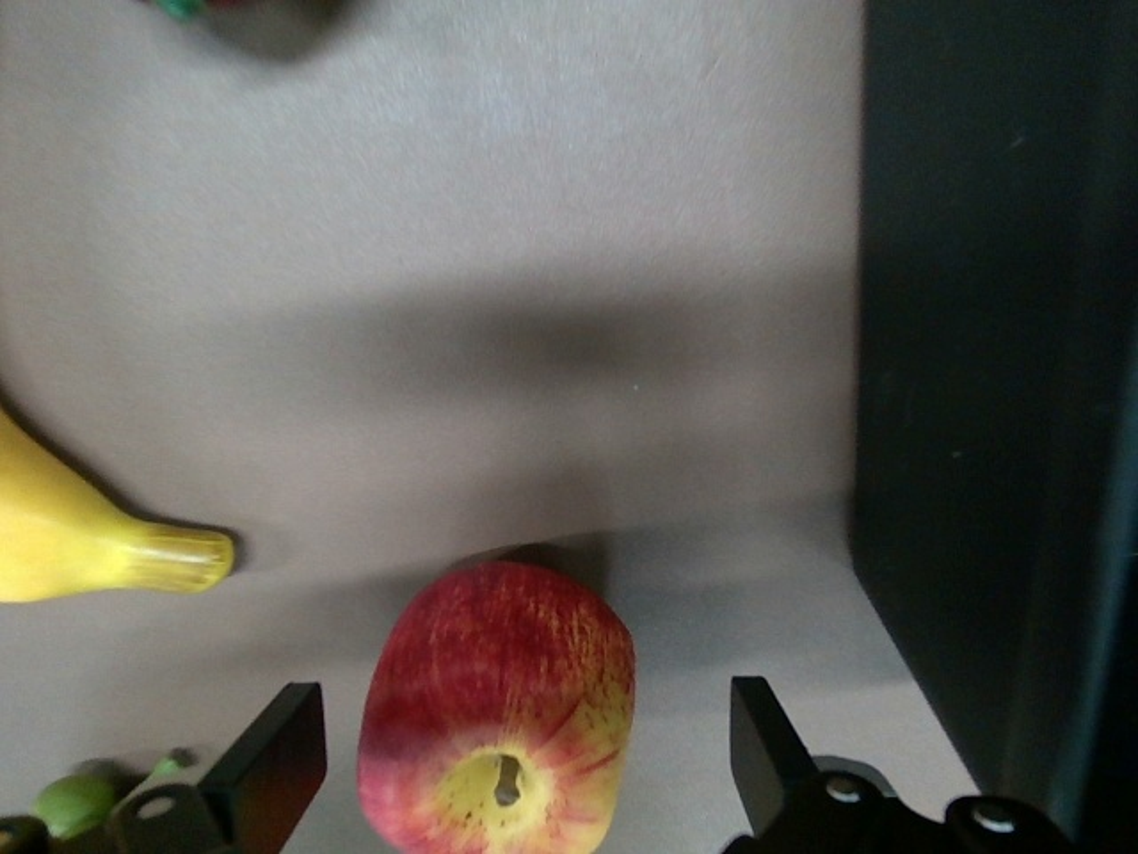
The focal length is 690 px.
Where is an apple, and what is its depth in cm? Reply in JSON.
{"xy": [496, 712], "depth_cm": 14.7}
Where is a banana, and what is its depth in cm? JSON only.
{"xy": [88, 541], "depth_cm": 17.2}
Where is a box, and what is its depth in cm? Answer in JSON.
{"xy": [996, 410], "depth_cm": 12.1}
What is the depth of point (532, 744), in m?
0.148
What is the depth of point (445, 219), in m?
0.169
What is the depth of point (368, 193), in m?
0.166
